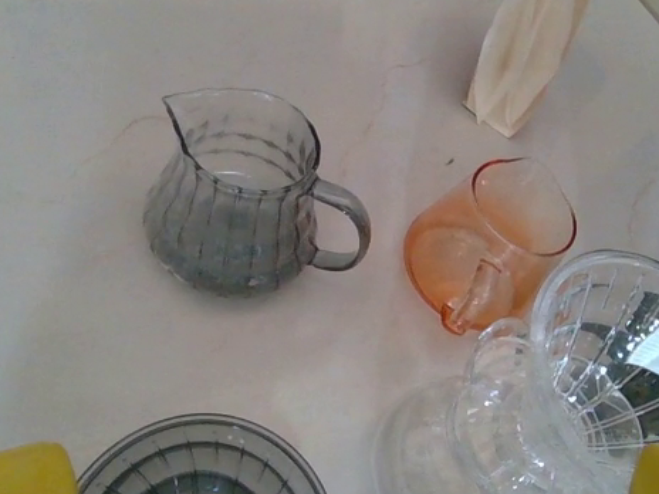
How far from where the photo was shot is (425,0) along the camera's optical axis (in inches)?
24.13

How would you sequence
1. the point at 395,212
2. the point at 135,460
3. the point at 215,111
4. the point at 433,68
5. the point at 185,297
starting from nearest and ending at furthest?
the point at 135,460 → the point at 215,111 → the point at 185,297 → the point at 395,212 → the point at 433,68

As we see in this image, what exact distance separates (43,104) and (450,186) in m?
0.31

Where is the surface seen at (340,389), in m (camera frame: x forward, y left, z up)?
(0.337, -0.007, -0.087)

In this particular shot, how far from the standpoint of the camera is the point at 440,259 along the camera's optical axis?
0.38 metres

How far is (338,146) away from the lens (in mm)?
452

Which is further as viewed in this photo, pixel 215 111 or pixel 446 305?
pixel 446 305

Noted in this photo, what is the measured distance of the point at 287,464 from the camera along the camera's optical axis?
23.2 centimetres

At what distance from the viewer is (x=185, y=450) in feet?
0.75

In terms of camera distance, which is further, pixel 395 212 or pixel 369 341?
pixel 395 212

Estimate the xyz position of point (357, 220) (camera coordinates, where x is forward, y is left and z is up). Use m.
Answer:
(0.316, -0.016, 0.015)

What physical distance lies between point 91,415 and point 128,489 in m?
0.08

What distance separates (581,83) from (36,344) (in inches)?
22.97

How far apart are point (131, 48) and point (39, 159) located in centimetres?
13.1

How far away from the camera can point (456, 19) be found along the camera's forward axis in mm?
611

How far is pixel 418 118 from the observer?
0.50m

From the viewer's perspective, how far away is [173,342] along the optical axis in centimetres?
32.6

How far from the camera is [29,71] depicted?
1.337 ft

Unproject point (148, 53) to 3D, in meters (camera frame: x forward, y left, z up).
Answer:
(0.450, 0.144, 0.154)

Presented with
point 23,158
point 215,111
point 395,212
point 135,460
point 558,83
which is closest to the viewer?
point 135,460

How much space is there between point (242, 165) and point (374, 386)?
0.16 metres

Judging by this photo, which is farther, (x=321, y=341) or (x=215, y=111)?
(x=321, y=341)

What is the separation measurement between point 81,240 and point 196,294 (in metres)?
0.08
